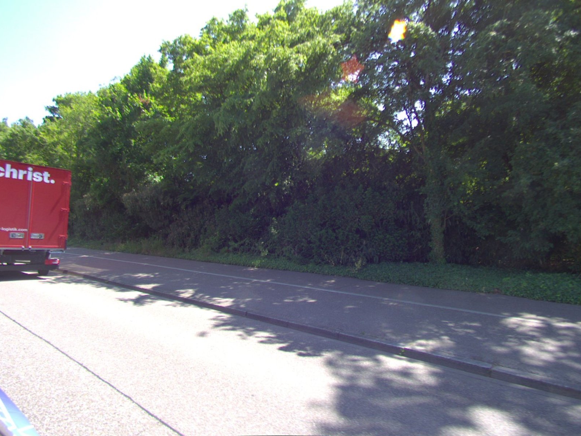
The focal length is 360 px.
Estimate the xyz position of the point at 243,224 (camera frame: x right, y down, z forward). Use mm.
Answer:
(-1878, 265, 14315)

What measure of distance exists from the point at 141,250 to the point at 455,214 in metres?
14.8

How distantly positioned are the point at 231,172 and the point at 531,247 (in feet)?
37.5

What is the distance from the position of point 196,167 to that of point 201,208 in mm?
2260

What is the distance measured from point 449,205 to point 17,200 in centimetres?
1202

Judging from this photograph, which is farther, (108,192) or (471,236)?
(108,192)

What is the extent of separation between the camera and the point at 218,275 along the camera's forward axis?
1190cm

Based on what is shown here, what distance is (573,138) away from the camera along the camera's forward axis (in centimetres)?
779

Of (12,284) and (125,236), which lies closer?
(12,284)

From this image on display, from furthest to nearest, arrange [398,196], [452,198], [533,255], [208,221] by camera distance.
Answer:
[208,221] → [398,196] → [452,198] → [533,255]

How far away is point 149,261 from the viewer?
55.2ft

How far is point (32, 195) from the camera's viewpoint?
1012 cm

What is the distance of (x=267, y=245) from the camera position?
14.2 m

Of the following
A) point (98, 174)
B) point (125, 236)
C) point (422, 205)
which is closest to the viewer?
point (422, 205)

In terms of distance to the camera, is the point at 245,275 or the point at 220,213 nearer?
the point at 245,275

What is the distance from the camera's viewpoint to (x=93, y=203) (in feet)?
76.2

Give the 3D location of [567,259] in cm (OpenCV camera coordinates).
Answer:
(800, 116, 1066)

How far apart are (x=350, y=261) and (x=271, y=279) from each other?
2.43m

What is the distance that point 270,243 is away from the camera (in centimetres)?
1413

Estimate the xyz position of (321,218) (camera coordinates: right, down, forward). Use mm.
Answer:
(1005, 2, 11592)

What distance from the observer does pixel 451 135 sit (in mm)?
11962

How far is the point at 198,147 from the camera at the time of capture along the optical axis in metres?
16.5

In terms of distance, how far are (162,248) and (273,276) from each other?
9.10 metres
